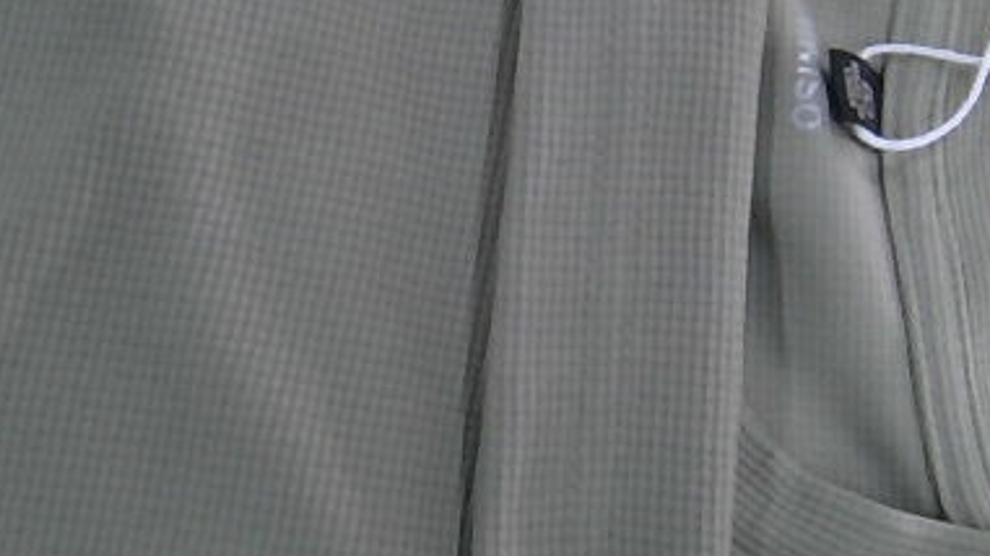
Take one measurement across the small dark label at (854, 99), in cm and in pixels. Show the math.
Actual span ≈ 1.3 cm
Opposite edges: (854, 55), (854, 123)
Span in the image = 123 - 55 = 68 px
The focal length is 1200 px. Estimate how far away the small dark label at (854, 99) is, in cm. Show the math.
Depth = focal length * actual span / span in the image = 1200 * 1.3 / 68 = 22.9 cm
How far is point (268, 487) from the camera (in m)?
0.192
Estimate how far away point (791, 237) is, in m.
0.208
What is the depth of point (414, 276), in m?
0.200
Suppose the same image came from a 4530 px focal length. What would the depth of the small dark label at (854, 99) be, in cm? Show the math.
Depth = focal length * actual span / span in the image = 4530 * 1.3 / 68 = 86.6 cm
